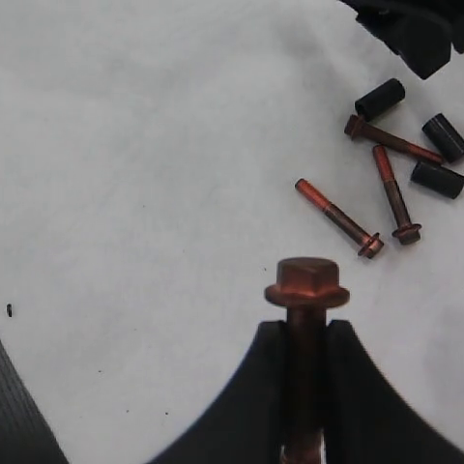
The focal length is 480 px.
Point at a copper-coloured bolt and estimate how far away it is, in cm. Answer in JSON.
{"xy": [408, 232], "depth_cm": 32.4}
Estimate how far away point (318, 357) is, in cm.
10.8
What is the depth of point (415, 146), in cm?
34.4
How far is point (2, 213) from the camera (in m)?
0.329
